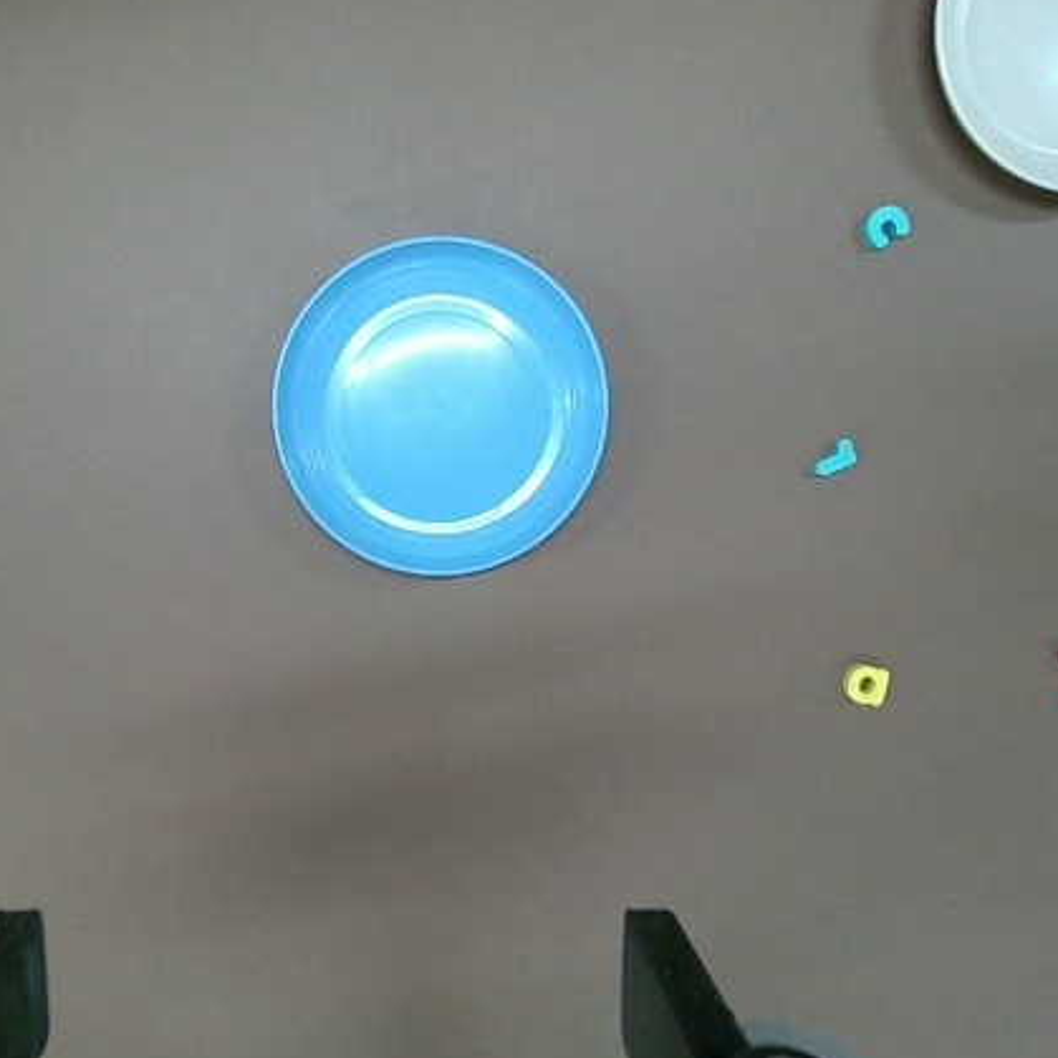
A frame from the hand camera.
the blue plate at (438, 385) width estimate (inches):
8
